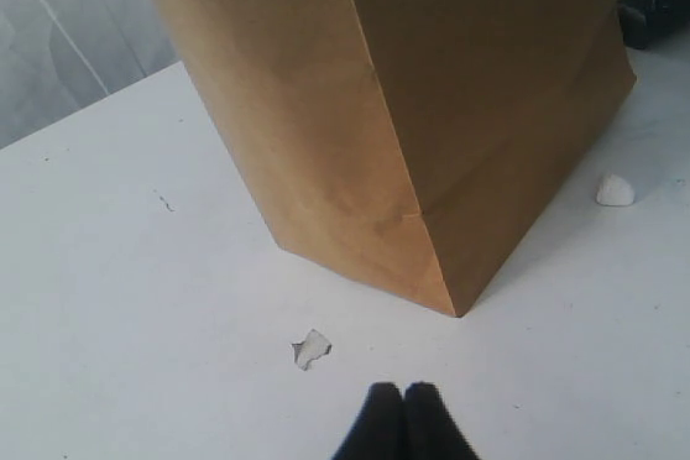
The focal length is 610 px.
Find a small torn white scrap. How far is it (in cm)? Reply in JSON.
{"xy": [312, 348], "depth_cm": 32.5}
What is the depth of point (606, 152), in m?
0.386
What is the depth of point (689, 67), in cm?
43.2
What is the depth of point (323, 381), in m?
0.306
